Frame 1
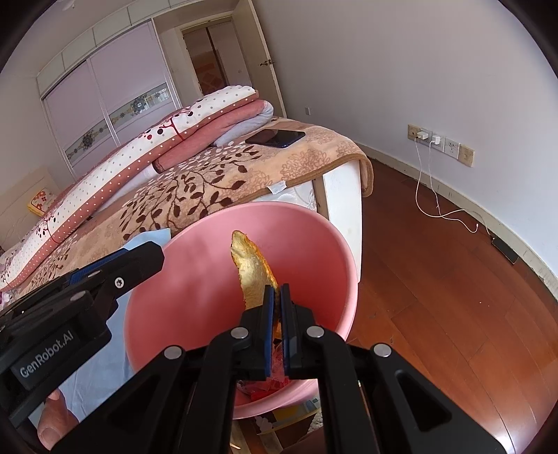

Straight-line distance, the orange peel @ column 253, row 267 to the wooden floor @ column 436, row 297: 716 mm.
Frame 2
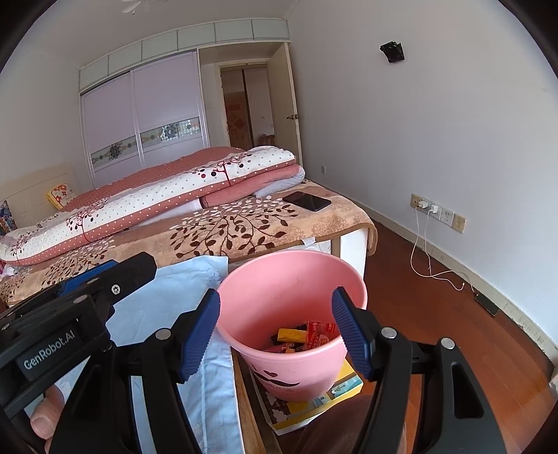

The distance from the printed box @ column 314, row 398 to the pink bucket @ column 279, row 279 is 253 mm.
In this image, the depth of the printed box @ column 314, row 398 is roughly 325 mm.
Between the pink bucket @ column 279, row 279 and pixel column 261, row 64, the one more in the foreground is the pink bucket @ column 279, row 279.
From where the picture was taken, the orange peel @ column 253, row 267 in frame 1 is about 131 mm away.
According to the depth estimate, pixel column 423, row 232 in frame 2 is 1115 mm from the camera.
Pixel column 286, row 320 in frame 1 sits 89 mm from the camera.
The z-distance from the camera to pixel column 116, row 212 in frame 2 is 595 mm.
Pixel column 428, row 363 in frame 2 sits 62 mm from the camera.
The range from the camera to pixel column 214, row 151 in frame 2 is 1480 mm.
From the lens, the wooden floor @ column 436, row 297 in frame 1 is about 555 mm away.
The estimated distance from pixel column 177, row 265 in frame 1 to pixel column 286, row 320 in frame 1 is 200 mm.
